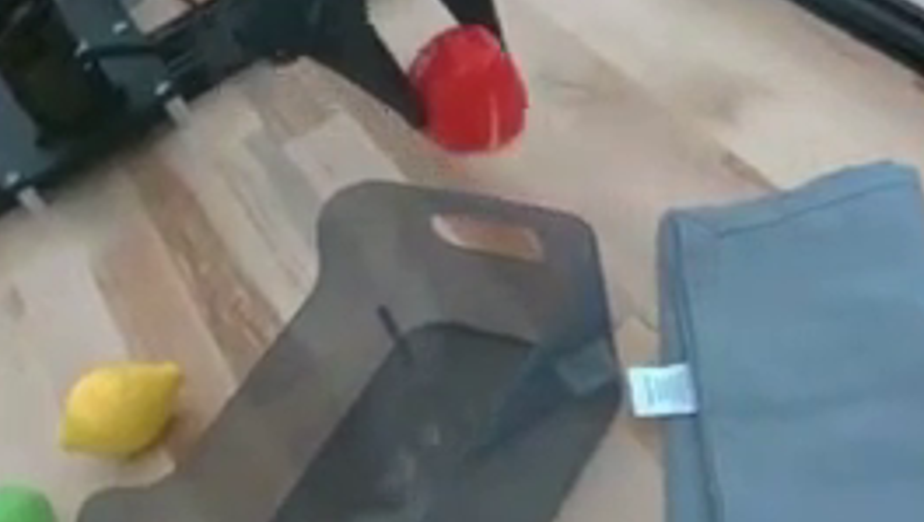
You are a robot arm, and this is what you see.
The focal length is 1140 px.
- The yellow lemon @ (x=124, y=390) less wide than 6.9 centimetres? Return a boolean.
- True
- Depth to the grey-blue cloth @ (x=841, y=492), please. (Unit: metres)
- 0.411 metres.
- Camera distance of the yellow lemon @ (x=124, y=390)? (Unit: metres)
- 0.526 metres.
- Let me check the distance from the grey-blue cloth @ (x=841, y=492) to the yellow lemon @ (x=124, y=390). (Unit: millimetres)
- 327 millimetres.
